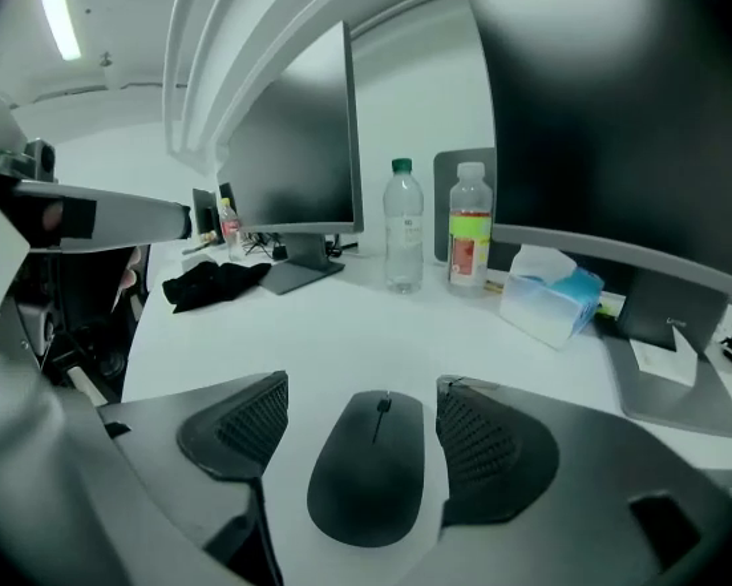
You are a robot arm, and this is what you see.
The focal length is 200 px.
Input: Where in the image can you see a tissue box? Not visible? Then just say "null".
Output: x=548, y=296
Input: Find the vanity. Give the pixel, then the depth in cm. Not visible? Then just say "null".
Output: null
